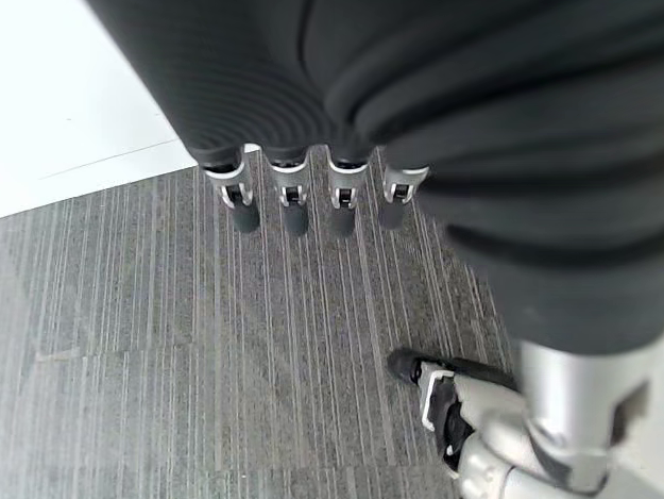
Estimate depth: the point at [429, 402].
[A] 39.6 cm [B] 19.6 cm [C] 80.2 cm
A
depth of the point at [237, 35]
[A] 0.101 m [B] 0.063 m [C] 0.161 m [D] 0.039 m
B
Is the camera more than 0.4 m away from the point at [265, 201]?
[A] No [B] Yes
B
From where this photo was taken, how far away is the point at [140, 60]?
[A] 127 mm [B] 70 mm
B
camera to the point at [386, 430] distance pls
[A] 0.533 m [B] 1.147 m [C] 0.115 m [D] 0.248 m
A
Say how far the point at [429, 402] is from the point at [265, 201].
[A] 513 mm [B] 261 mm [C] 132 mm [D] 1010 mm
A
